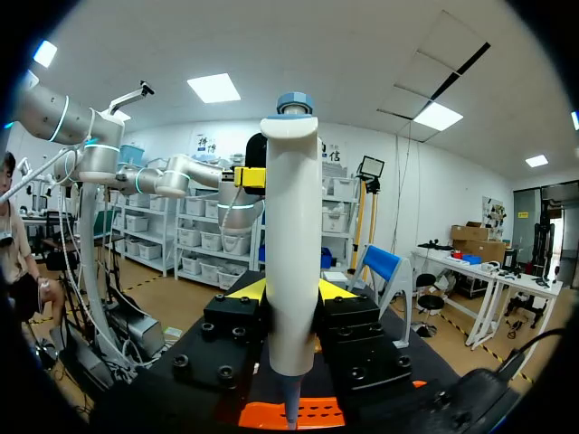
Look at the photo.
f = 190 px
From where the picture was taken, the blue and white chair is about 386 millimetres away.
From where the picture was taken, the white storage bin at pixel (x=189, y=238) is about 2256 millimetres away.
